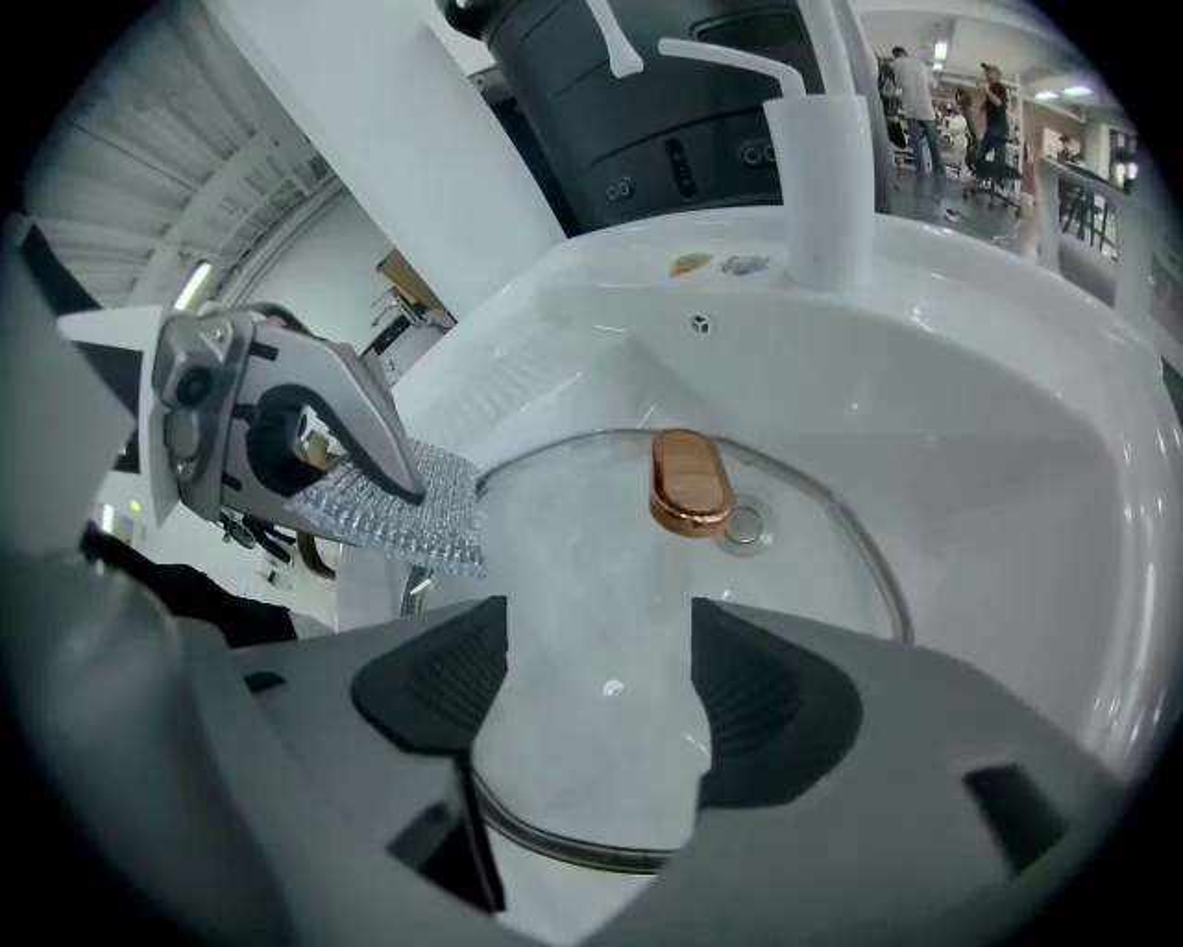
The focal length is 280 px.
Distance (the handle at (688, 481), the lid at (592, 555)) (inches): 6.7
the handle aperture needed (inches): 1.4
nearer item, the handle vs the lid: handle
